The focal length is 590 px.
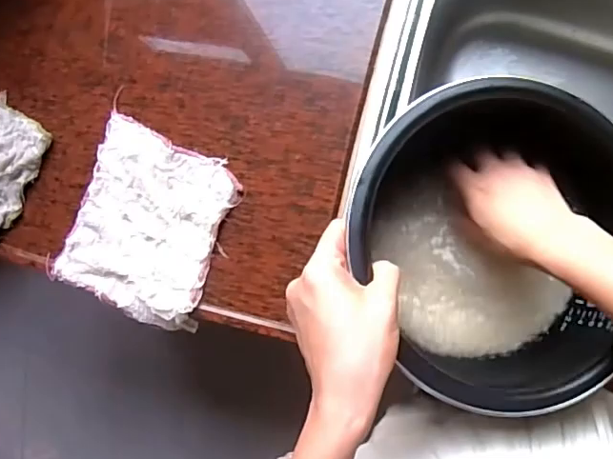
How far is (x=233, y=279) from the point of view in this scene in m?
0.56

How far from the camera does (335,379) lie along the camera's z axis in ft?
1.09

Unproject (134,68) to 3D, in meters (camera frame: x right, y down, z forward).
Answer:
(-0.189, -0.170, 0.594)

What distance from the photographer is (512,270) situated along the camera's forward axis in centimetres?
48.2

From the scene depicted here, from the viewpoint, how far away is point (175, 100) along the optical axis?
1.911ft

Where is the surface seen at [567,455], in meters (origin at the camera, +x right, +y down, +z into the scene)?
(0.174, 0.157, 0.353)

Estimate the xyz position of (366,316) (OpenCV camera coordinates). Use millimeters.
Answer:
(35, 51, 339)

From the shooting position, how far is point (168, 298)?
1.840ft

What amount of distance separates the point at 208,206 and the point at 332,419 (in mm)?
287

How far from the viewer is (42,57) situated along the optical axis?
2.032ft

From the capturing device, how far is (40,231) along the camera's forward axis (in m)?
0.60

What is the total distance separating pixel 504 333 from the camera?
18.97 inches

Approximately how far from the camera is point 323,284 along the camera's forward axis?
1.137 ft

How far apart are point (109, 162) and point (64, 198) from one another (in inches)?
2.64
